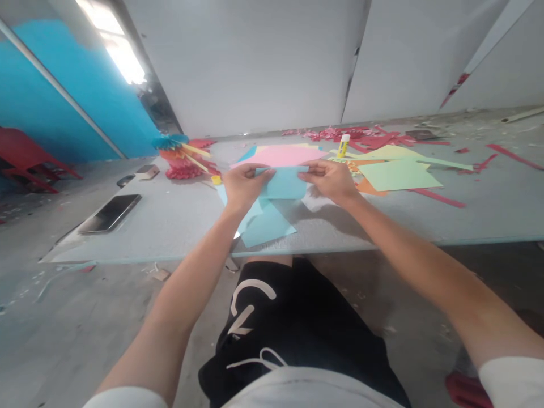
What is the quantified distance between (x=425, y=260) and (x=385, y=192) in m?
0.238

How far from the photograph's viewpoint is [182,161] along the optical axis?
537mm

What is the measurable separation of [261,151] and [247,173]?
0.434 metres

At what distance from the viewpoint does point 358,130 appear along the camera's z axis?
847mm

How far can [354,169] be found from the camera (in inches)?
21.67

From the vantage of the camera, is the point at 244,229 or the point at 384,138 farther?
the point at 384,138

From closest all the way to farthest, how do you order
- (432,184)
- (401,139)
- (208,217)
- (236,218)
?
(236,218), (208,217), (432,184), (401,139)

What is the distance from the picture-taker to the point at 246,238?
353 mm

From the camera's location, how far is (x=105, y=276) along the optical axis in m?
1.175

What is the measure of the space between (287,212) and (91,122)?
12.988ft

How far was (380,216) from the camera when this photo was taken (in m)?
0.304

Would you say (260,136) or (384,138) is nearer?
(384,138)

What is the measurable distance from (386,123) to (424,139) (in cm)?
27.2

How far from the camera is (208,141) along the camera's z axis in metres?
0.890

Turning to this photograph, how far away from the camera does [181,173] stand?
58.6 cm

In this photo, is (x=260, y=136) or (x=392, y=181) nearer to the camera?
(x=392, y=181)

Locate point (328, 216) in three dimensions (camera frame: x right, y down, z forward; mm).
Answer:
(119, 36, 394)

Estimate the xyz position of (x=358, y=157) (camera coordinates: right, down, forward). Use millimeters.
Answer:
(282, -203, 613)

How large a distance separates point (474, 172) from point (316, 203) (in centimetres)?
44.9

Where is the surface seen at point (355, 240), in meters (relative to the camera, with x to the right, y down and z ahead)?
(0.151, 0.089, 0.340)

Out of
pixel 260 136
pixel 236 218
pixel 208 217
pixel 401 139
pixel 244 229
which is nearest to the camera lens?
pixel 236 218

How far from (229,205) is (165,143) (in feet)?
1.384

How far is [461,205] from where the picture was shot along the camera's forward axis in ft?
1.338
